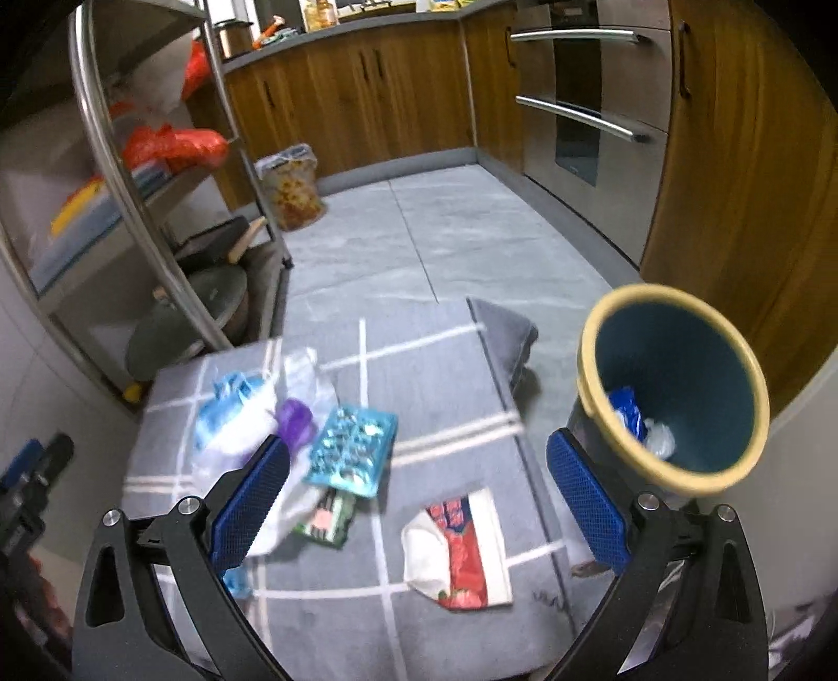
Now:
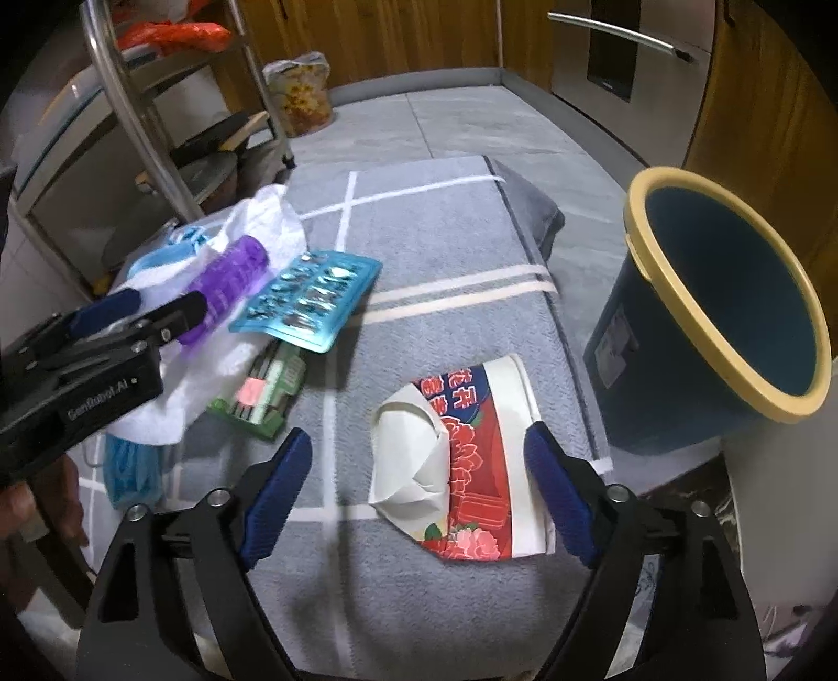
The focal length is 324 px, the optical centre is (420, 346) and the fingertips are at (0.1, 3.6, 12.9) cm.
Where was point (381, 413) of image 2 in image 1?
[407, 530]
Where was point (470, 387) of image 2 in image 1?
[460, 512]
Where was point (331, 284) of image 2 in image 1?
[367, 442]
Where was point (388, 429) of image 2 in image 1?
[412, 540]
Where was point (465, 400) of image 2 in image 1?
[457, 520]
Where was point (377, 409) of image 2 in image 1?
[405, 528]
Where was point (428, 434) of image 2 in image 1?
[435, 542]
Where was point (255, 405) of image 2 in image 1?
[327, 528]
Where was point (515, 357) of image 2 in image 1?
[488, 490]
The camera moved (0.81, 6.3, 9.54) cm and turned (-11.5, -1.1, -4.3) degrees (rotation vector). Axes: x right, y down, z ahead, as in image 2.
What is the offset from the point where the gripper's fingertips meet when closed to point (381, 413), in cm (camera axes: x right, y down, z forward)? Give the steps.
Match in image 1: (407, 530)
Lens distortion: too large to triangulate
Depth ≈ 14.4 cm
Right of the camera = (x - centre x) * depth / focal length = (381 - 420) * 14.4 / 324 = -1.7 cm
Down from the camera = (y - centre y) * depth / focal length = (413 - 346) * 14.4 / 324 = 3.0 cm
From the fingertips = (right, down, depth) - fingertips = (-1.7, 3.0, 14.4) - (0.1, 3.6, 12.9) = (-1.8, -0.6, 1.5) cm
Would closing now pinch that exact spot? no
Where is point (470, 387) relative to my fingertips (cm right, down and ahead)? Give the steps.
Match in image 1: (460, 512)
Lens distortion: too large to triangulate
Depth ≈ 14.1 cm
Right of the camera = (x - centre x) * depth / focal length = (470 - 420) * 14.1 / 324 = 2.2 cm
Down from the camera = (y - centre y) * depth / focal length = (387 - 346) * 14.1 / 324 = 1.8 cm
From the fingertips = (right, down, depth) - fingertips = (2.2, 1.8, 14.1) - (0.1, 3.6, 12.9) = (2.1, -1.8, 1.2) cm
Would closing now pinch that exact spot? no
